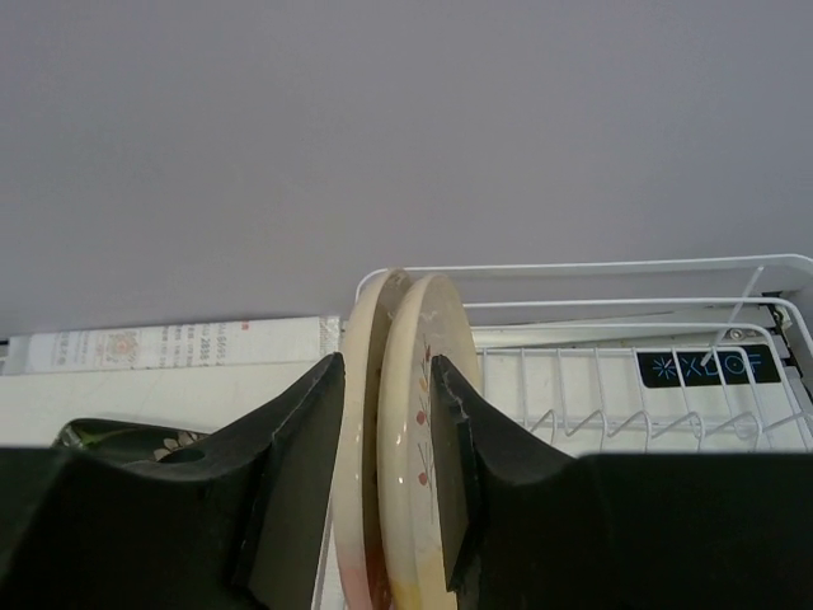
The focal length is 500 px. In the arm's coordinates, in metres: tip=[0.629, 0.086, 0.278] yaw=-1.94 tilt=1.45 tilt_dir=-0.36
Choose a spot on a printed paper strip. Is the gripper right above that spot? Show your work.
Printed paper strip: pixel (165, 346)
Where the gripper would land: (402, 427)
Offset right in the picture ≈ -0.246 m
Offset up in the picture ≈ 0.156 m
Picture right, in the arm's axes = (cos(yaw), sin(yaw)) = (cos(-1.94), sin(-1.94)) = (-0.361, -0.933)
Picture up, in the arm's axes = (-sin(yaw), cos(yaw)) = (0.933, -0.361)
Move = offset right · picture right + offset up · picture up = -0.246 · (-0.361, -0.933) + 0.156 · (0.933, -0.361) = (0.234, 0.173) m
New position = tip + move = (0.629, 0.086) + (0.234, 0.173) = (0.863, 0.259) m
Distance to move = √(0.234² + 0.173²) = 0.291 m
Lined up (within 0.02 m)? 0.291 ≥ 0.02, so no
